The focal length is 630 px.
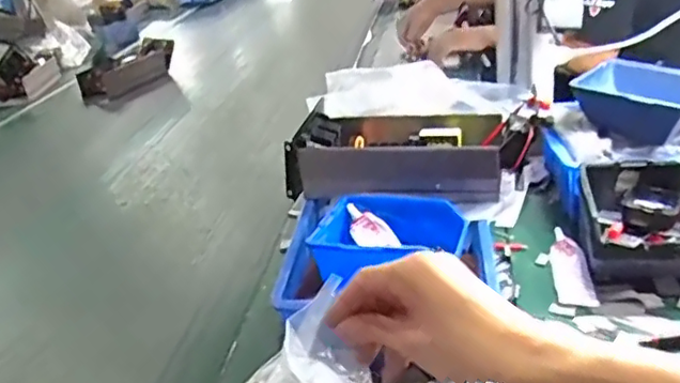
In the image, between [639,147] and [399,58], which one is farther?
[399,58]

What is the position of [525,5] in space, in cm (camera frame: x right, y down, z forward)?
(22.2, -22.2, 75.5)

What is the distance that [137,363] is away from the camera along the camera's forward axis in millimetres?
1238

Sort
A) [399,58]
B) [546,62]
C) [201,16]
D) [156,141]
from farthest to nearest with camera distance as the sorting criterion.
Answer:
[201,16] → [399,58] → [156,141] → [546,62]

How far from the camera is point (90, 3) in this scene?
7.129ft

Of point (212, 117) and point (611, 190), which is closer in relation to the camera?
point (611, 190)

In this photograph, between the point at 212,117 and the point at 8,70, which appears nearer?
the point at 212,117

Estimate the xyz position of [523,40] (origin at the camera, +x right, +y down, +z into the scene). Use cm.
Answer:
(23.1, -19.1, 79.5)

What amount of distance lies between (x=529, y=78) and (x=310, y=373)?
20.63 inches

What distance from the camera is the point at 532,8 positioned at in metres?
0.747

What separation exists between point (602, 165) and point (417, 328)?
1.369 ft

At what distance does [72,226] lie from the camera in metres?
1.229

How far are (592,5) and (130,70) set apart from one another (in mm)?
1081

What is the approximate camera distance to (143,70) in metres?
1.585

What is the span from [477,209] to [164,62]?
113.5cm

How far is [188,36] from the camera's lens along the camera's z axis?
2564 millimetres

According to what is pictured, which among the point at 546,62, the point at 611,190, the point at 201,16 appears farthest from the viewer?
the point at 201,16

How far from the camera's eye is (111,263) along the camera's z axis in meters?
1.251

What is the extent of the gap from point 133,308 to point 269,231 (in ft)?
1.360

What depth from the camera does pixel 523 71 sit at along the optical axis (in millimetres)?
827

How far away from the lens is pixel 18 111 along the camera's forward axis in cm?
145.6

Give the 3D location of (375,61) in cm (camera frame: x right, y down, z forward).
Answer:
(8.5, -31.0, 150.4)

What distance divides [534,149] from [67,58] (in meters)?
1.393
